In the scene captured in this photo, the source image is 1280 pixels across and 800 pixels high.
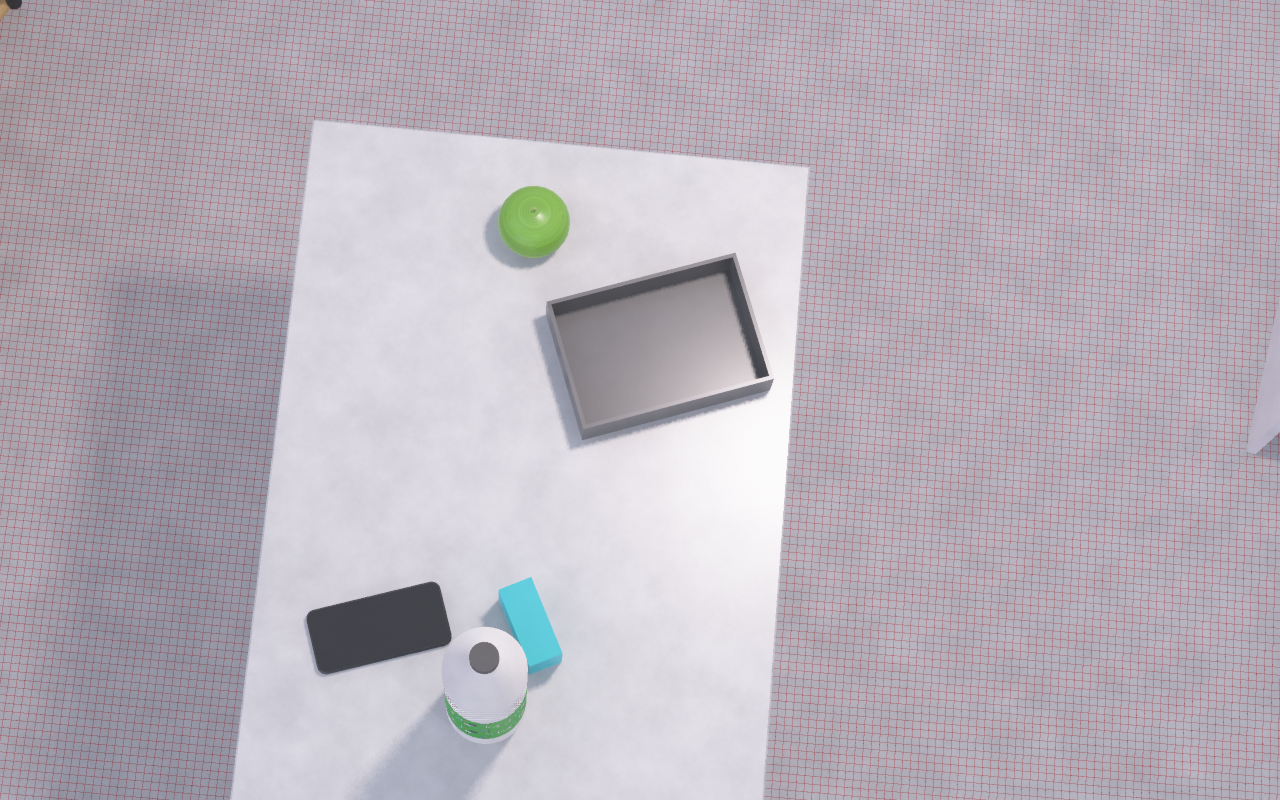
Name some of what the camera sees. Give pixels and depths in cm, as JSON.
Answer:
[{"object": "bin", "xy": [659, 346], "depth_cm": 319.7}, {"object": "phone", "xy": [378, 627], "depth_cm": 309.5}]

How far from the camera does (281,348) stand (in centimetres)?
386.9

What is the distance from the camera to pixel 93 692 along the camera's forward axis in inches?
147.11

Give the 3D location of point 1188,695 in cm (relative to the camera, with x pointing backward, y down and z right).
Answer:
(-380.5, 40.0, 74.2)

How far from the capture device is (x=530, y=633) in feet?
10.013

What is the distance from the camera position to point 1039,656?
380.9 centimetres

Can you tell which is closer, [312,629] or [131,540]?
[312,629]

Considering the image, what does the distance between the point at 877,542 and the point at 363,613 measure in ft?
3.191

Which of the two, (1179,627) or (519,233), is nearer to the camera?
(519,233)

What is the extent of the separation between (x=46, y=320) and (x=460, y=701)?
1.267 m

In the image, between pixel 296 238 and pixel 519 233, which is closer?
pixel 519 233

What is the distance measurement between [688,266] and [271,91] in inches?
40.08

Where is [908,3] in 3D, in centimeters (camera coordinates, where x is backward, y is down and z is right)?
(-404.4, -57.0, 38.6)

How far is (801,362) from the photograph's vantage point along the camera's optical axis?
389.9cm

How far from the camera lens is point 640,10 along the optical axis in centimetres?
402.2

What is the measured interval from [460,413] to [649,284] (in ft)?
0.850

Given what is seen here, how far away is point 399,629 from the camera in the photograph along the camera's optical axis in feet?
10.155

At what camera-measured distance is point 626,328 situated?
3.201 m
